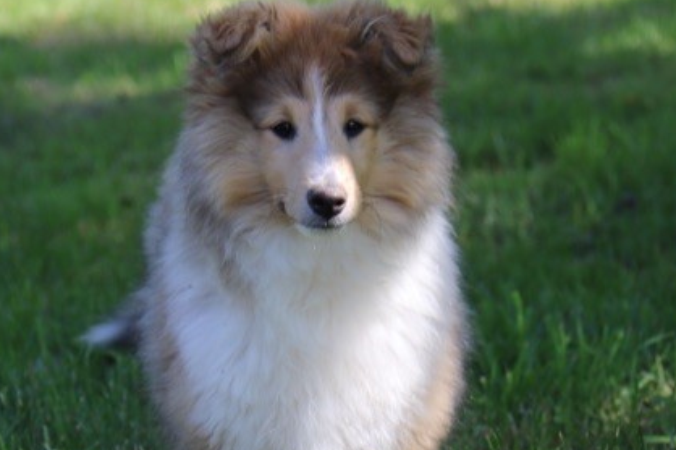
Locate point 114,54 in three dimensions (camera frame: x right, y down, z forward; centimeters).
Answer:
(-112, -85, 842)

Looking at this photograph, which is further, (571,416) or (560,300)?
(560,300)

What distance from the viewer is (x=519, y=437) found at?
13.5 ft

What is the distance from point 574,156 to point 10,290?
2.20 metres

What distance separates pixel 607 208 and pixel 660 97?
51.3 inches

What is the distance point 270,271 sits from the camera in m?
3.33

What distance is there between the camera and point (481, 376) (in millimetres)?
4545

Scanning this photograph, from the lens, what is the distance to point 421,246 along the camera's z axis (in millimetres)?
3443

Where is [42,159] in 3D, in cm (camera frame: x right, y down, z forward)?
(-121, -27, 686)

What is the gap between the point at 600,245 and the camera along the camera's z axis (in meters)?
5.60

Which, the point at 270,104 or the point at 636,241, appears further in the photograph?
the point at 636,241

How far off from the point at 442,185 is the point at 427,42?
0.97ft

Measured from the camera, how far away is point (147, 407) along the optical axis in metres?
4.23

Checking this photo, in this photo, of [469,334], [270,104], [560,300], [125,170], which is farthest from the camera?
[125,170]

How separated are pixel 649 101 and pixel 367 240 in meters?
3.82

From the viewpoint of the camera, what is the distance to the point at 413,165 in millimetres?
3396

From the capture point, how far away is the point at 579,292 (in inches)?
200

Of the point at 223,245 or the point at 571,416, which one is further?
the point at 571,416

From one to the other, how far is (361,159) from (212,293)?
406mm

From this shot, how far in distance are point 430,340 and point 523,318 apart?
1.24 metres

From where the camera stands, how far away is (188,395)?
3371 millimetres

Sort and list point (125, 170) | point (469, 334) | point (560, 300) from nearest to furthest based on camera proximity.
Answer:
point (469, 334) → point (560, 300) → point (125, 170)

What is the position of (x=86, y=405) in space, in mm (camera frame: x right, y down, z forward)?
(-664, 476, 4394)
